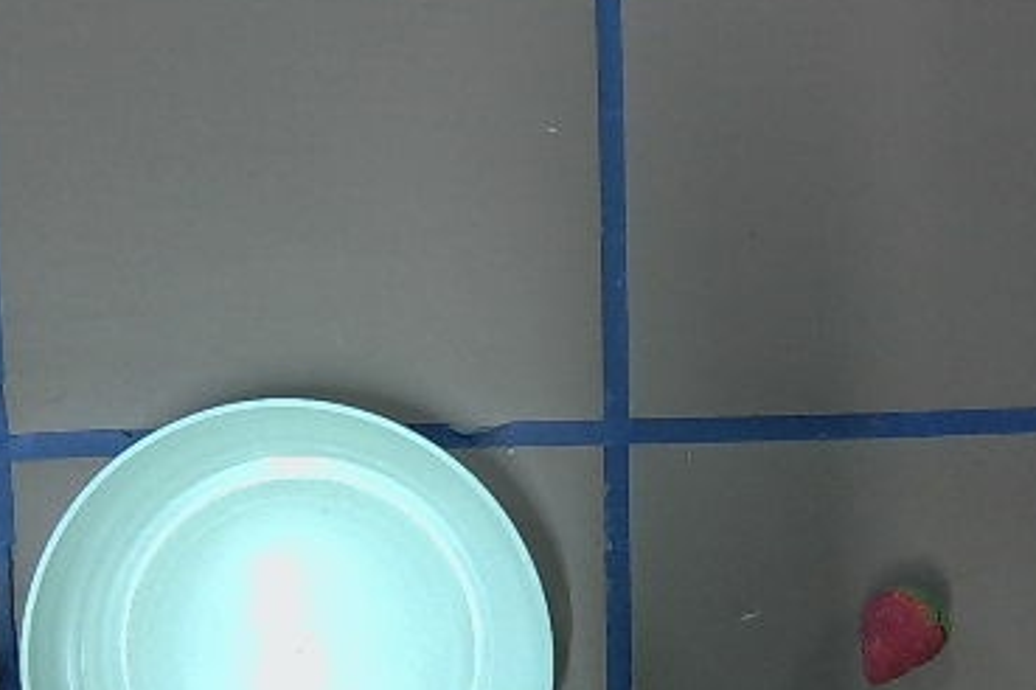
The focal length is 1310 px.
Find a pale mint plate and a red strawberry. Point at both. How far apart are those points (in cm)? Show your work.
Pale mint plate: at (287, 576), depth ≈ 50.5 cm
Red strawberry: at (905, 626), depth ≈ 49.4 cm
Offset across the image ≈ 23.5 cm
Depth offset = 50.5 - 49.4 = 1.1 cm
Total distance = √(offset across the image² + depth offset²) = √(23.5² + 1.1²) = 23.5 cm
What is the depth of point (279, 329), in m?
0.503
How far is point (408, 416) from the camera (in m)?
0.506
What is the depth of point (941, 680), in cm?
51.5
